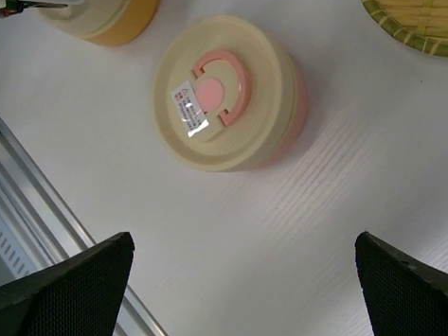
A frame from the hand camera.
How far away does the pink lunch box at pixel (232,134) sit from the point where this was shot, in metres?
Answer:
0.276
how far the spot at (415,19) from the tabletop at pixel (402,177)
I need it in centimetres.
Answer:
11.6
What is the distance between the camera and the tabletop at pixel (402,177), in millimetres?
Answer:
278
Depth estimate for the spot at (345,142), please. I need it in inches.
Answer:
11.8
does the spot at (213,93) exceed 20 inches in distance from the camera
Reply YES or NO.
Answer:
NO
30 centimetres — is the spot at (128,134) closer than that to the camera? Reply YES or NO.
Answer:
NO
